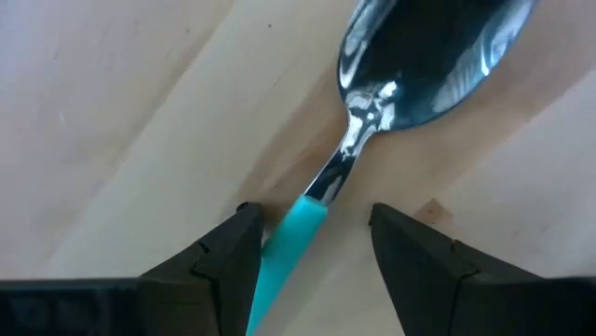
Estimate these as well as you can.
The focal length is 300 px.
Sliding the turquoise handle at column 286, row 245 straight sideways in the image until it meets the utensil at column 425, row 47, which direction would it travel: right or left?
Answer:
right
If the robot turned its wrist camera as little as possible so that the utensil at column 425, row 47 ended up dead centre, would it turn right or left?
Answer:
right
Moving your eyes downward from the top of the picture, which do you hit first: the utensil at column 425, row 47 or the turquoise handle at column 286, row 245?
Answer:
the utensil
